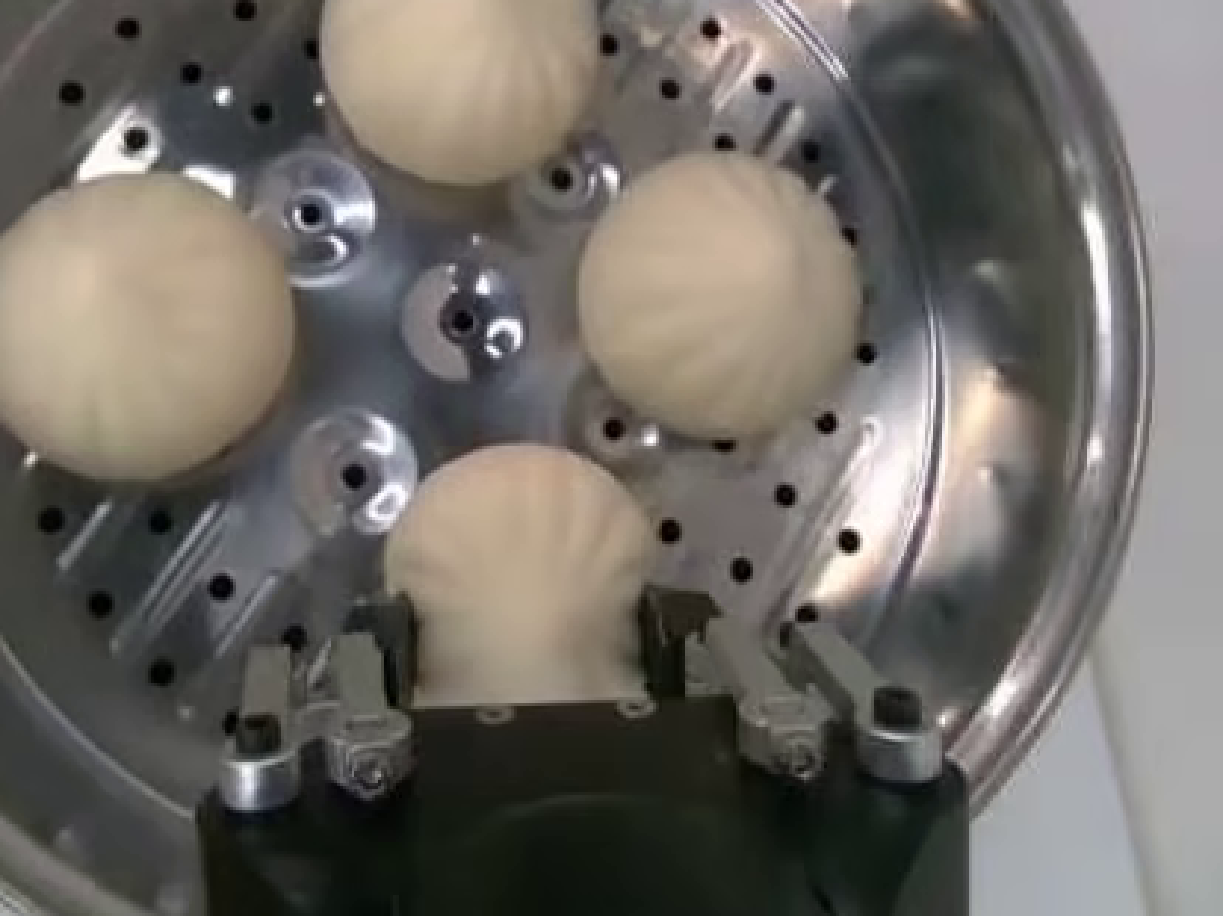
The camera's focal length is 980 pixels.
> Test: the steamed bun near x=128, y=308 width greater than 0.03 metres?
Yep.
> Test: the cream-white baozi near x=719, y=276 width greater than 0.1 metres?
Nope.
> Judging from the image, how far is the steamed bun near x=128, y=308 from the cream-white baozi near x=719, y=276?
0.135 metres.
